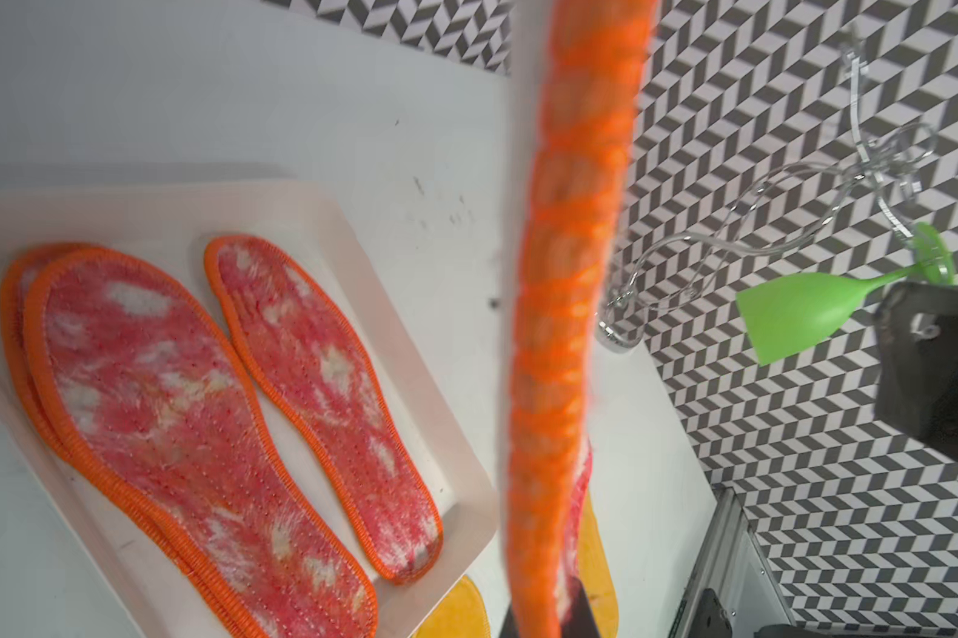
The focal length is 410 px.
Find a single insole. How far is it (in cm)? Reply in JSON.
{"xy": [325, 402], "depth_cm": 27.8}
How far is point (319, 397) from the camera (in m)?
0.276
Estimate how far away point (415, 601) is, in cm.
27.0
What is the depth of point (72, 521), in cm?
19.5
